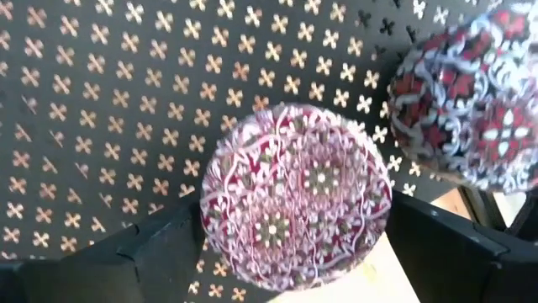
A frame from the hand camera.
Measured from the fingertips, the red-and-white patterned lid located at x=294, y=198 is 2.5 cm away.
